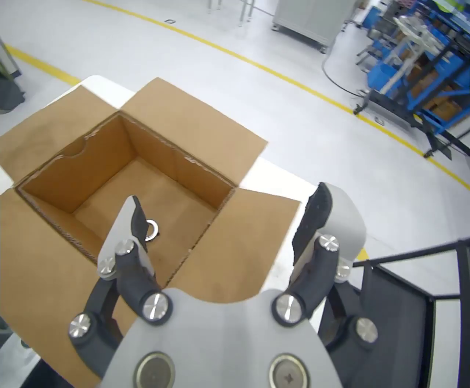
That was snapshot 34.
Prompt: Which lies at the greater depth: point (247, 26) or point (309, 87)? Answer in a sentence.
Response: Of point (247, 26) and point (309, 87), the one farther from the camera is point (247, 26).

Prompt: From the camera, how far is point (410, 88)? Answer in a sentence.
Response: Measured from the camera, point (410, 88) is 1.90 meters away.

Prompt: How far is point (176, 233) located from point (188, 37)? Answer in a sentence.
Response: From point (176, 233) to point (188, 37) it is 2.56 meters.

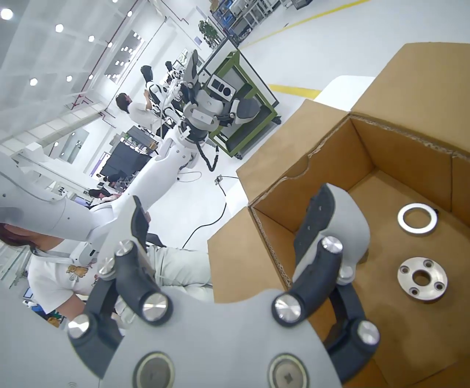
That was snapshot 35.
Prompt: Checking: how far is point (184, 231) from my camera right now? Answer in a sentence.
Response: Measured from the camera, point (184, 231) is 2.10 meters away.

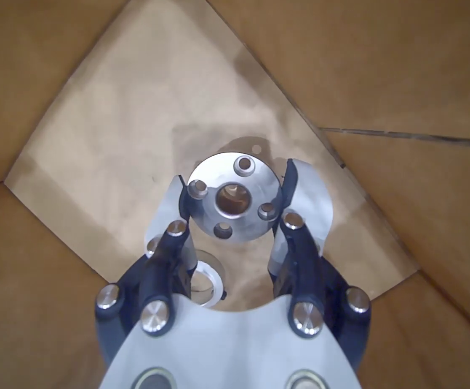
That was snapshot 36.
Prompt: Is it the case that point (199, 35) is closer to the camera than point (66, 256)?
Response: yes

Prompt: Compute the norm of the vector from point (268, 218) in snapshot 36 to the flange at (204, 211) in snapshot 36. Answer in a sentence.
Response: The Euclidean distance from point (268, 218) in snapshot 36 to the flange at (204, 211) in snapshot 36 measures 0.04 meters.

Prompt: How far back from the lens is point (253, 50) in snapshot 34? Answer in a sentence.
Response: The distance between the lens and point (253, 50) in snapshot 34 is 2.17 meters.

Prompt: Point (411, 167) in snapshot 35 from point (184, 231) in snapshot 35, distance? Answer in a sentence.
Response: Measured in 3D, the distance from point (411, 167) in snapshot 35 to point (184, 231) in snapshot 35 is 2.11 meters.

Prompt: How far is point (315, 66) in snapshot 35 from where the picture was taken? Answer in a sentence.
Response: Seen from the camera, point (315, 66) in snapshot 35 lies at a depth of 1.84 meters.

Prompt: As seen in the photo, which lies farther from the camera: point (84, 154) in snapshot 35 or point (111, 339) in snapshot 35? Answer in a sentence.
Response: Of point (84, 154) in snapshot 35 and point (111, 339) in snapshot 35, the camera is farther from point (84, 154) in snapshot 35.

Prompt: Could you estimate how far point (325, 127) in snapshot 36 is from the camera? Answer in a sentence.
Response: The photo places point (325, 127) in snapshot 36 at a depth of 0.11 meters.

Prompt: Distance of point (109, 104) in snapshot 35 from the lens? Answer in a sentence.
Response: The camera's distance to point (109, 104) in snapshot 35 comes out to 5.59 meters.

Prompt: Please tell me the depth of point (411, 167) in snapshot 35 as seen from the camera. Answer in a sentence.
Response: Measured from the camera, point (411, 167) in snapshot 35 is 0.24 meters away.

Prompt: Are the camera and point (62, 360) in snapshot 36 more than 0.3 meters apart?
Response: no

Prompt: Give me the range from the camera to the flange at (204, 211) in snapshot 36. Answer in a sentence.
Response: From where the picture was taken, the flange at (204, 211) in snapshot 36 is about 0.11 meters away.

